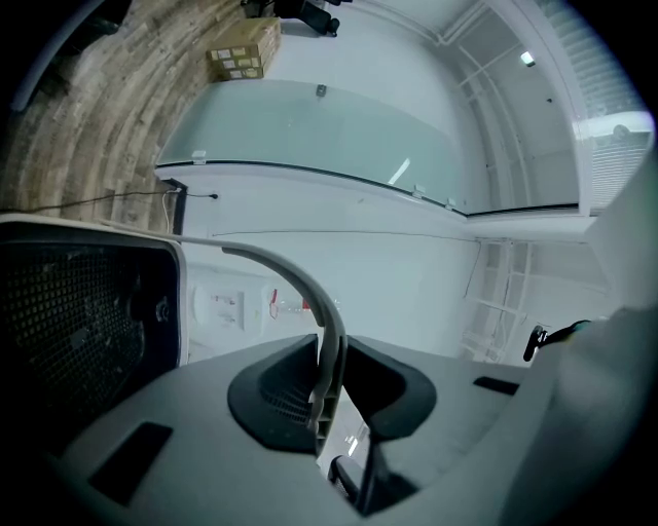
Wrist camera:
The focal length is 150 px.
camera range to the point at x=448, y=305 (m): 1.416
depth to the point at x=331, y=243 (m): 1.098
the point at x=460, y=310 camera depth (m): 1.477
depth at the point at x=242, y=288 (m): 0.771
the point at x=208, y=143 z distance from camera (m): 0.602
